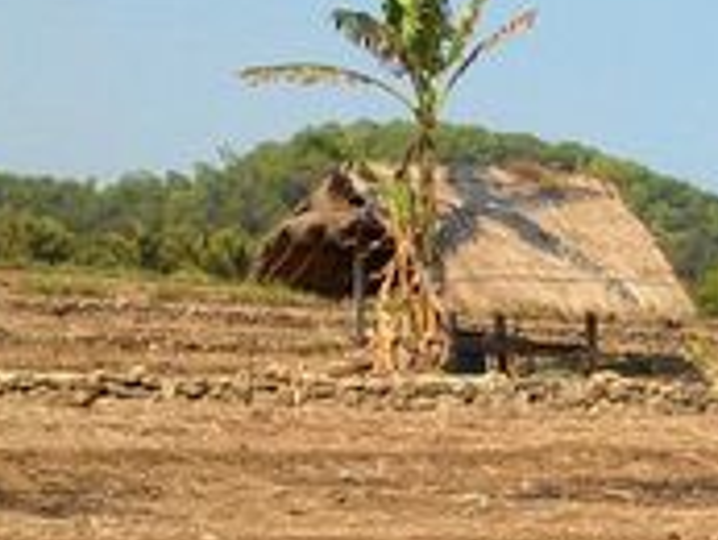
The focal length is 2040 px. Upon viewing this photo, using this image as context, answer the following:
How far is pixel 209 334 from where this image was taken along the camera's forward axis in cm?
2636

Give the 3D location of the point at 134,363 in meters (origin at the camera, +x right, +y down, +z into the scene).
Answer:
(-2.25, 0.95, 21.67)

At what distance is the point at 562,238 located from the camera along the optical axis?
23389 millimetres

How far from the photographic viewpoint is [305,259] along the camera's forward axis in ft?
83.4

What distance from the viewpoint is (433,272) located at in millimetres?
21821

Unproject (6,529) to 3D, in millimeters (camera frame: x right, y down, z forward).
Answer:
(-1740, 1300, 10740)

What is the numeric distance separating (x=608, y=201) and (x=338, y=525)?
45.6 ft

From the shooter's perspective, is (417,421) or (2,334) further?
(2,334)

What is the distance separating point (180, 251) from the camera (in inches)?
2026

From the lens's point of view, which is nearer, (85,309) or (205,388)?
(205,388)

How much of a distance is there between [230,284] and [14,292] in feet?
32.7

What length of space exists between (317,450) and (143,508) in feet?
11.3

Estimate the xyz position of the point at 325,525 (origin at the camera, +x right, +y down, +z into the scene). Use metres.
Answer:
(-0.16, 1.40, 11.45)

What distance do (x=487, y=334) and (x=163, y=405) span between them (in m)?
8.49

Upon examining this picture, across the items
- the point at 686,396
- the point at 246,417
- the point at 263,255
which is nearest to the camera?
the point at 246,417

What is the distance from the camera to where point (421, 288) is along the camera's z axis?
21.6 meters

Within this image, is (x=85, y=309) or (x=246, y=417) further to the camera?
(x=85, y=309)

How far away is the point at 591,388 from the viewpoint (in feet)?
65.6

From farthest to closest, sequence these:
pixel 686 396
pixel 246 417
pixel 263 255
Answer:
pixel 263 255 > pixel 686 396 > pixel 246 417

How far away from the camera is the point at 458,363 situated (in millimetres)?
22573

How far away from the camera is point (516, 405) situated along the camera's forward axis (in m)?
19.3

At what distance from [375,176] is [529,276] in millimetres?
2108

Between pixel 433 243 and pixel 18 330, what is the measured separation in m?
5.57
